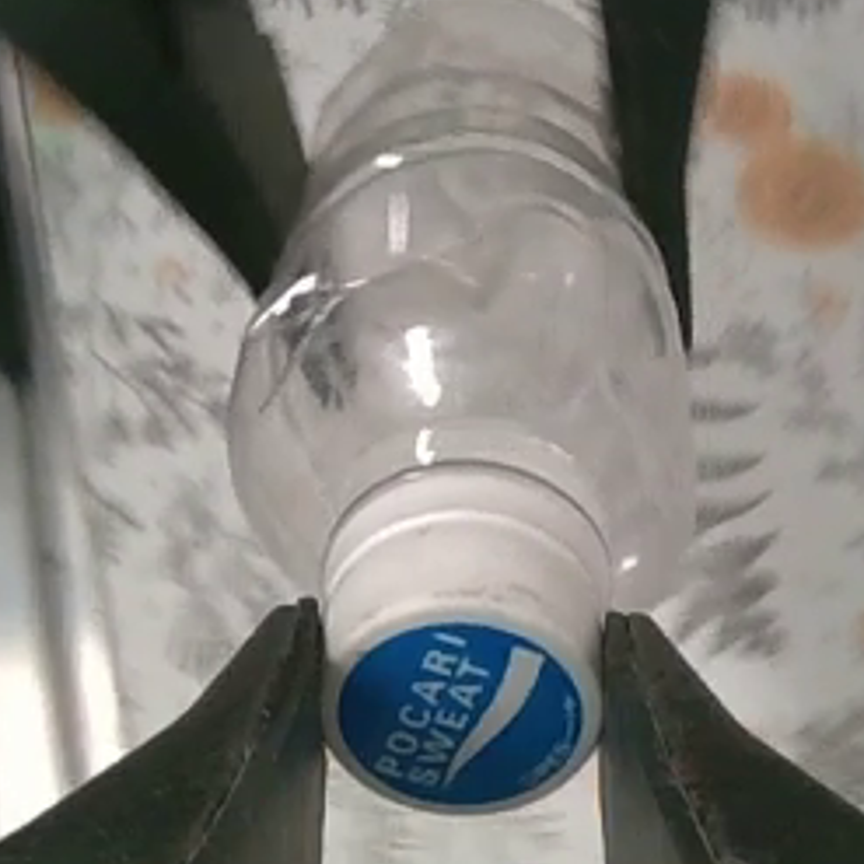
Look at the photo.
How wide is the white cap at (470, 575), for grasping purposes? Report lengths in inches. approximately 1.1 inches
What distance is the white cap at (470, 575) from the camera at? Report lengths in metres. approximately 0.138 metres
